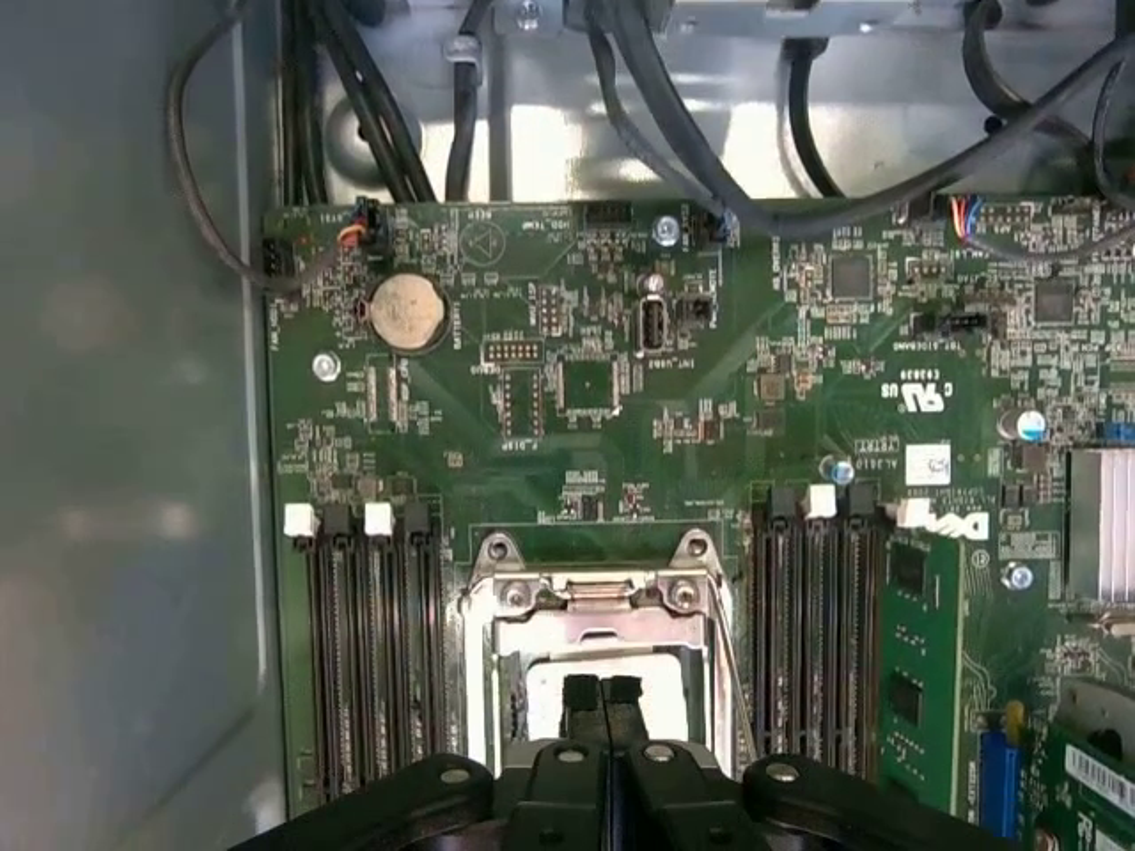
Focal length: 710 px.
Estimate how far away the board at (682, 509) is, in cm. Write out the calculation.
True size ≈ 22.5 cm
Edges: (274, 504), (1067, 514)
Size in the image = sqrt((1067 - 274)^2 + (514 - 504)^2) = 793 px
Depth = focal length * true size / size in the image = 710 * 22.5 / 793 = 20.1 cm
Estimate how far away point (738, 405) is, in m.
0.197
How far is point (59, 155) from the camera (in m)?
0.116
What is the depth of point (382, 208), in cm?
18.9
